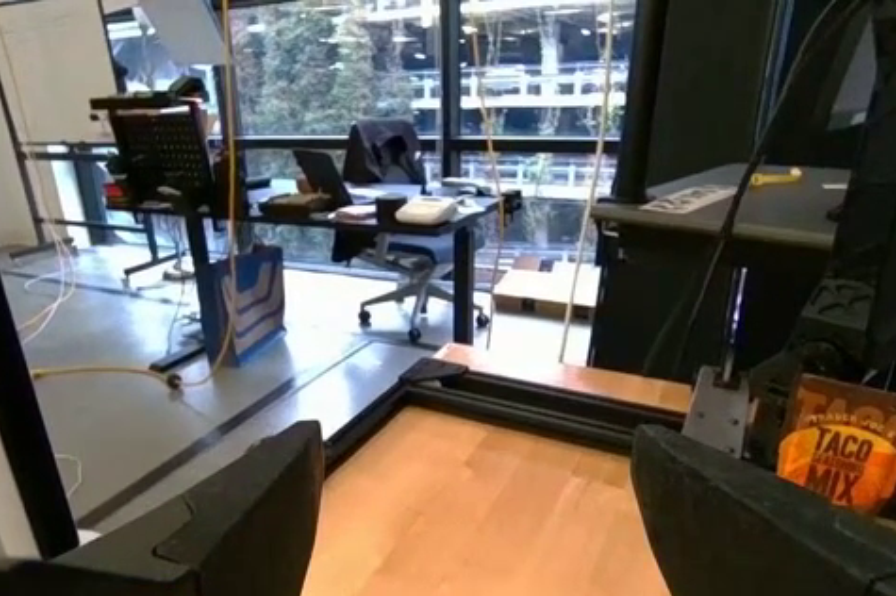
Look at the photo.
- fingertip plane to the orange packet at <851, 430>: 29 cm.
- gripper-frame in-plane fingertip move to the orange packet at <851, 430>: Right: 31 cm and down: 15 cm.
